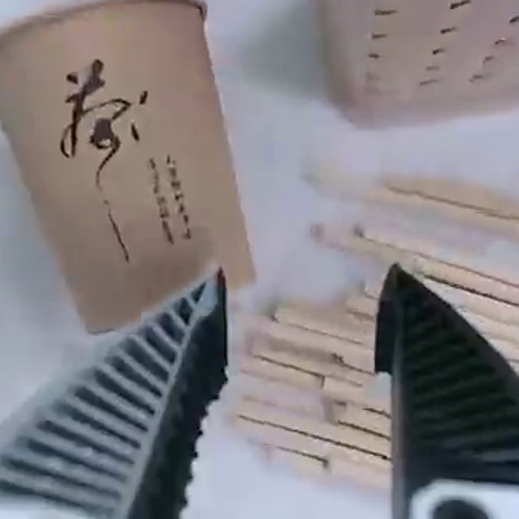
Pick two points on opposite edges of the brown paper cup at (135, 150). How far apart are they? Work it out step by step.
True size ≈ 5.7 cm
Endpoints: (28, 188), (222, 120)
Apparent size = √((222 - 28)² + (188 - 120)²) = 206 px
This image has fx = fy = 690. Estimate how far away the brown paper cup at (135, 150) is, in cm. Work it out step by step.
Distance = focal length × true size / apparent size = 690 × 5.7 / 206 = 19.1 cm
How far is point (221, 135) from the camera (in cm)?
20.0
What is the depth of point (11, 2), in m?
0.263
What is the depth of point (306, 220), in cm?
23.9
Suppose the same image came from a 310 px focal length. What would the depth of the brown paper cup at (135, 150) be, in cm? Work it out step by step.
Distance = focal length × true size / apparent size = 310 × 5.7 / 206 = 8.6 cm
